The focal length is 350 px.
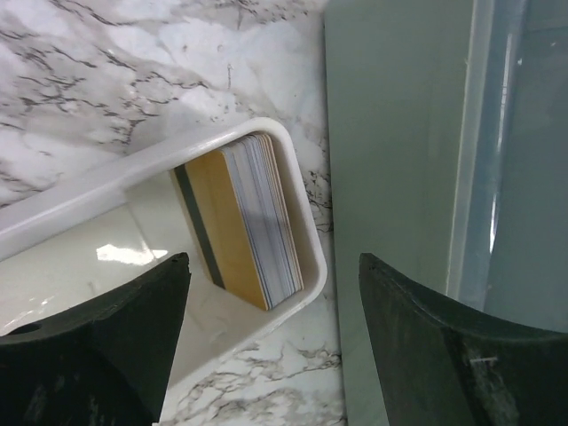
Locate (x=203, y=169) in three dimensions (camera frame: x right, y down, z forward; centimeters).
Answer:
(-3.7, -2.0, 15.6)

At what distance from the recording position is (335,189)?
0.236m

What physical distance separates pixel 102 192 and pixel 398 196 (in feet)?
0.436

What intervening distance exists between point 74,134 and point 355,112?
0.463 ft

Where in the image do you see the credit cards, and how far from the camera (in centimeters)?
(253, 217), 15.4 centimeters

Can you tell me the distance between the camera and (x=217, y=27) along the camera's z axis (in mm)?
177

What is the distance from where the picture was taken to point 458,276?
0.154 m

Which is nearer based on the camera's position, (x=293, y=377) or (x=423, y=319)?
(x=423, y=319)

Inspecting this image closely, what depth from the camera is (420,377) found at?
81 millimetres

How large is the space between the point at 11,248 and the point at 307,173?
0.543 ft

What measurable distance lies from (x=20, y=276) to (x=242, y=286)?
0.341 feet

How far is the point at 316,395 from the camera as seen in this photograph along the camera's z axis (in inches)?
12.16

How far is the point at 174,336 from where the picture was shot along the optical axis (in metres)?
0.127

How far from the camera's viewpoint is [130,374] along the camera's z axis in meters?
0.093

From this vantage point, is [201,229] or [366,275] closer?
[366,275]

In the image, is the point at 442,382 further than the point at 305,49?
No

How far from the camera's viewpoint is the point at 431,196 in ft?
0.507

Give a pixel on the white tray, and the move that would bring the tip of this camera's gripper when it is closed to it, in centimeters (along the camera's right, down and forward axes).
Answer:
[89, 191], offset (-6.0, -2.8, -3.5)

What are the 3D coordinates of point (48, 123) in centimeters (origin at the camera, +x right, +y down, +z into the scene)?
(-10.5, -4.0, 15.1)
